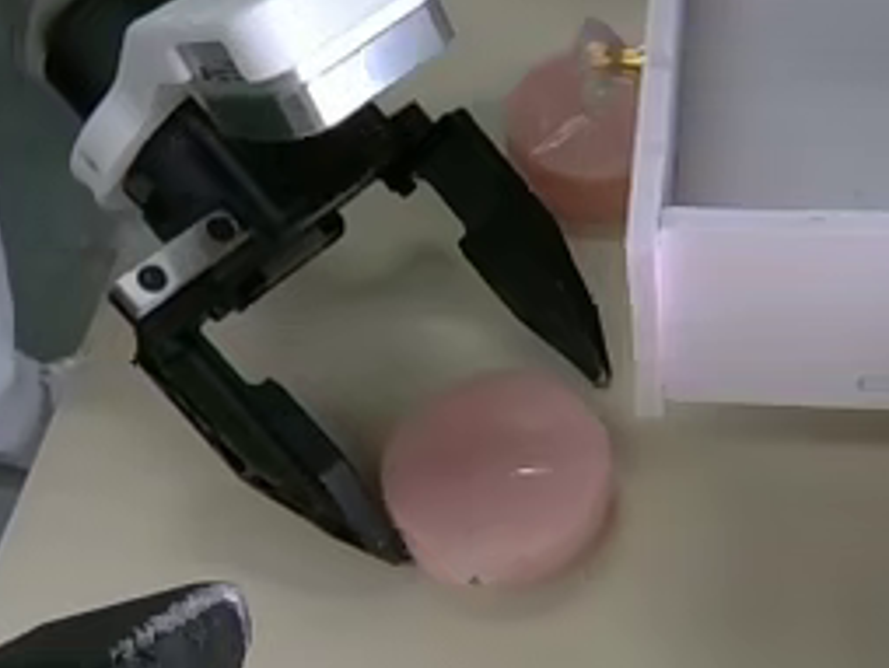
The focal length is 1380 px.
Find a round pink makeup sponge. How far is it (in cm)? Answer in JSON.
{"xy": [502, 466], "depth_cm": 32.3}
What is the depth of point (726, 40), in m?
0.304
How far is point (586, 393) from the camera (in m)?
0.345
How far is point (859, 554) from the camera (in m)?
0.319
